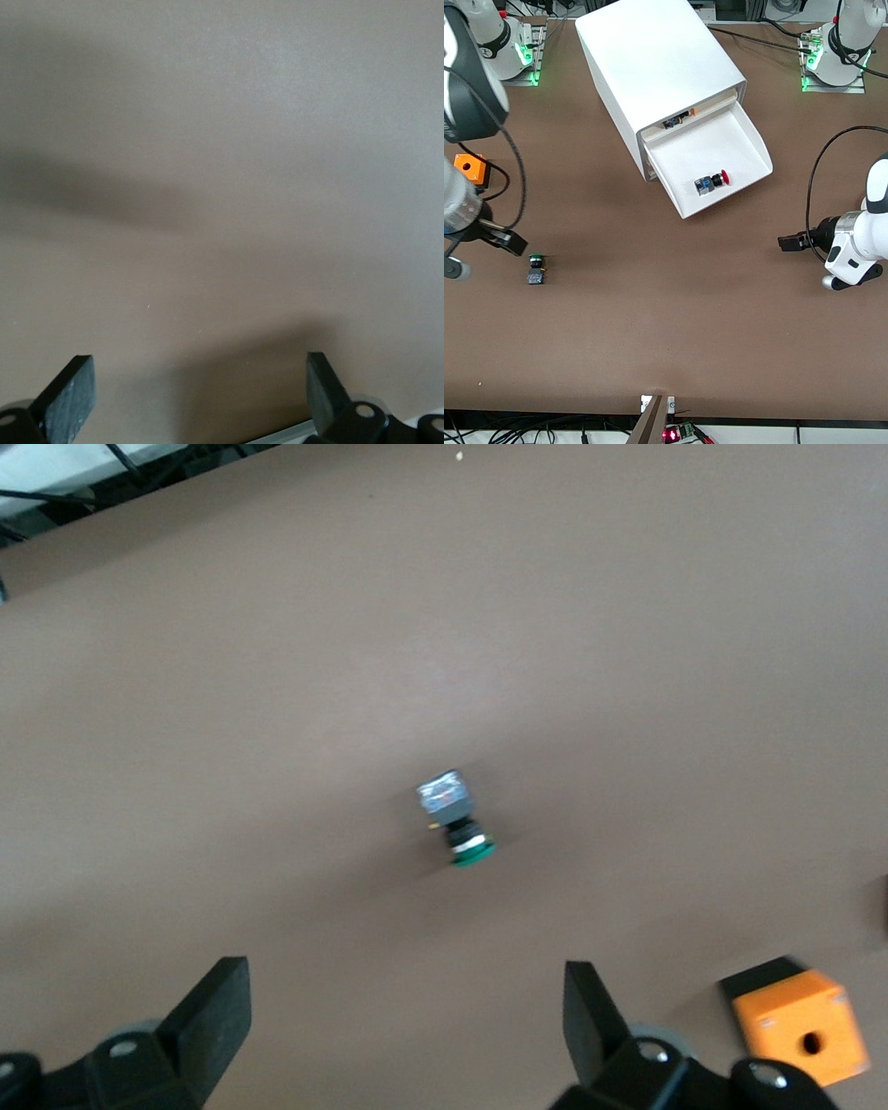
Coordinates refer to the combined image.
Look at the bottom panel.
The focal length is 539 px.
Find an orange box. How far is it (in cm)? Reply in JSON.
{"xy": [799, 1032], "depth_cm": 43.7}
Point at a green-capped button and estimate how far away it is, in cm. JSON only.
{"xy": [455, 823], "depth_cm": 45.6}
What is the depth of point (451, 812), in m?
0.446
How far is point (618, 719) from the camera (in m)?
0.470
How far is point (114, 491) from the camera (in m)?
0.448
